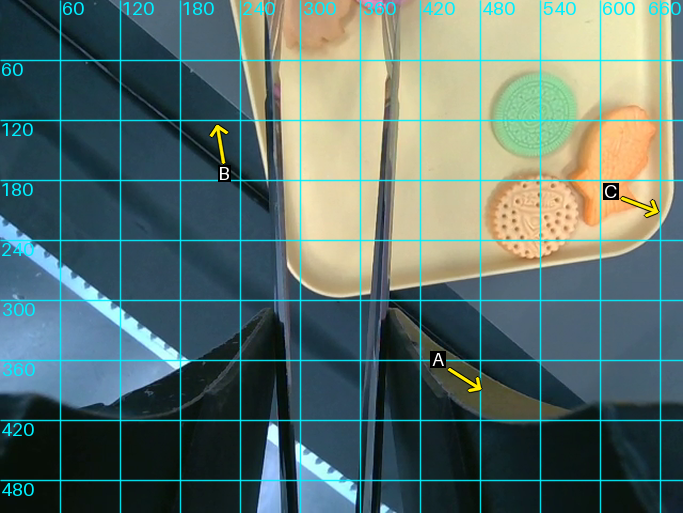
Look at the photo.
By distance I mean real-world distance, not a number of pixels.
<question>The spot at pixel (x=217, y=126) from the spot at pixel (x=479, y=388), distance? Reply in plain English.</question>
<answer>The spot at pixel (x=479, y=388) lies at a distance from the spot at pixel (x=217, y=126) of about 23.4 cm.</answer>
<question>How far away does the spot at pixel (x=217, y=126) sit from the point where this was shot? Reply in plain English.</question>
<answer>Looking through the camera, the spot at pixel (x=217, y=126) is about 26.0 cm away.</answer>
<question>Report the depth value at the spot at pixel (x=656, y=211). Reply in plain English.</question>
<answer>Along the camera's viewing axis, the spot at pixel (x=656, y=211) is 23.2 cm out.</answer>
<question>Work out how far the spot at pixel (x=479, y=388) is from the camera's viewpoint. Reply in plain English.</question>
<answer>The spot at pixel (x=479, y=388) has a depth from the camera of 8.0 cm.</answer>
